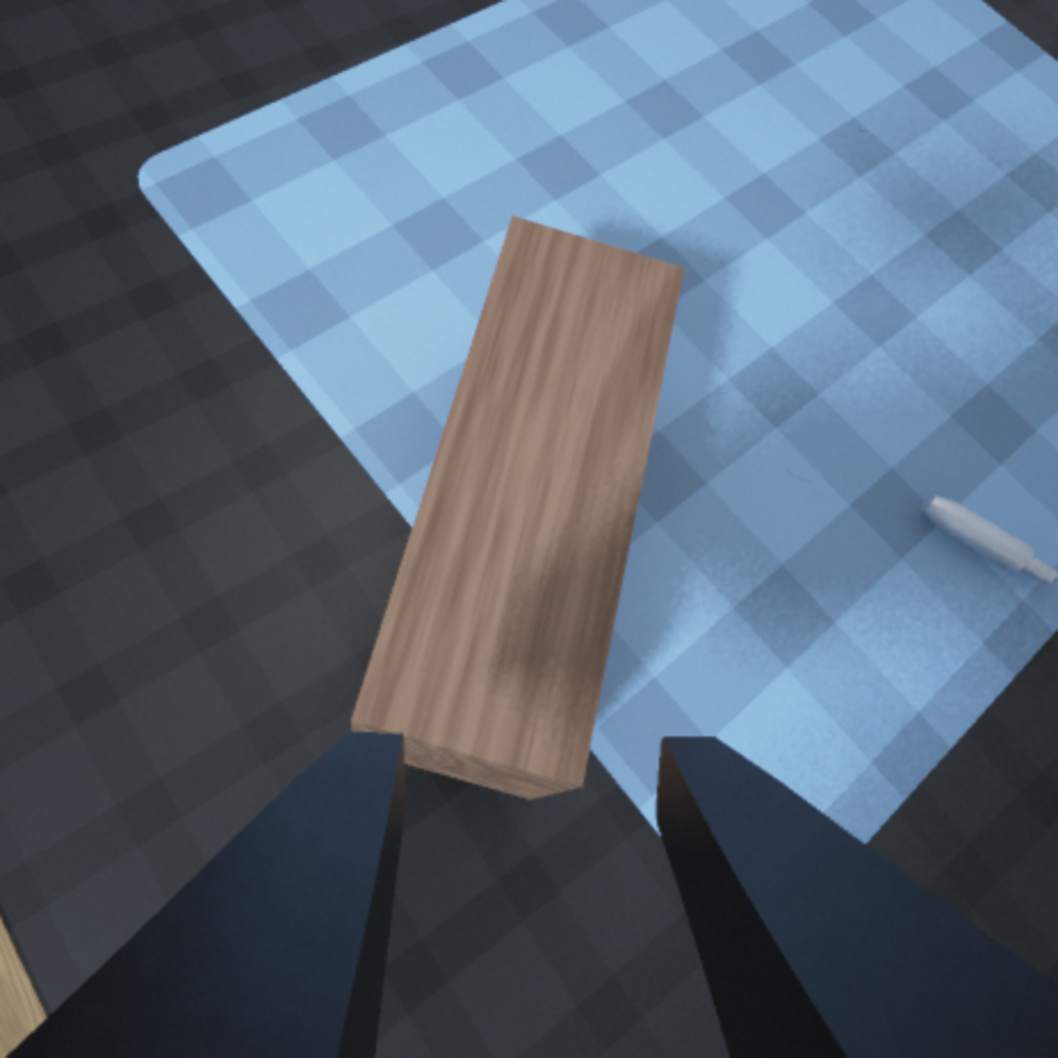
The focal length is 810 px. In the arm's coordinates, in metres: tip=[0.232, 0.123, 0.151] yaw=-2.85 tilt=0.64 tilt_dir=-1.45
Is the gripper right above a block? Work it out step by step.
Block: at (527, 518)
Going straight down, the gripper lands at: (460, 801)
Gap right in the image: about 0.009 m
Gap up in the image: about 0.058 m
Image right, in the arm's axes = (cos(yaw), sin(yaw)) = (cos(-2.85), sin(-2.85)) = (-0.958, -0.287)
Image up, in the arm's axes = (-sin(yaw), cos(yaw)) = (0.287, -0.958)
Move = gap right * image right + gap up * image up = 0.009 * (-0.958, -0.287) + 0.058 * (0.287, -0.958) = (0.008, -0.058) m
Goal = tip + move = (0.232, 0.123) + (0.008, -0.058) = (0.240, 0.065) m
Distance to move = sqrt(0.008^2 + (-0.058)^2) = 0.059 m
Lined up (within 0.02 m)? 0.059 >= 0.02, so no
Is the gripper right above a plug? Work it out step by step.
Plug: at (986, 539)
Going straight down, the gripper lands at: (460, 801)
Gap right in the image: about 0.161 m
Gap up in the image: about 0.078 m
Image right, in the arm's axes = (cos(yaw), sin(yaw)) = (cos(-2.85), sin(-2.85)) = (-0.958, -0.287)
Image up, in the arm's axes = (-sin(yaw), cos(yaw)) = (0.287, -0.958)
Move = gap right * image right + gap up * image up = 0.161 * (-0.958, -0.287) + 0.078 * (0.287, -0.958) = (-0.132, -0.121) m
Goal = tip + move = (0.232, 0.123) + (-0.132, -0.121) = (0.100, 0.002) m
Distance to move = sqrt((-0.132)^2 + (-0.121)^2) = 0.179 m
Lined up (within 0.02 m)? 0.179 >= 0.02, so no
